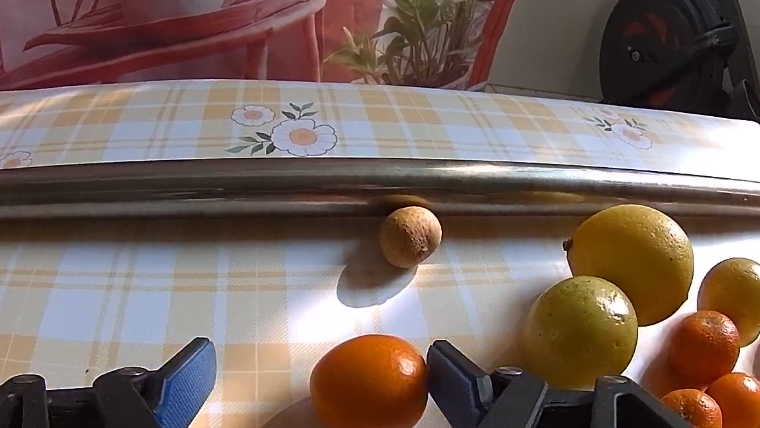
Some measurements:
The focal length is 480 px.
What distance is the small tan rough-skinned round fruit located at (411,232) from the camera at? Roughly 20.0 cm
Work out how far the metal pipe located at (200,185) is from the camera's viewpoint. Roughly 21.0 cm
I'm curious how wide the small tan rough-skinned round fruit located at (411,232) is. Roughly 2.8 cm
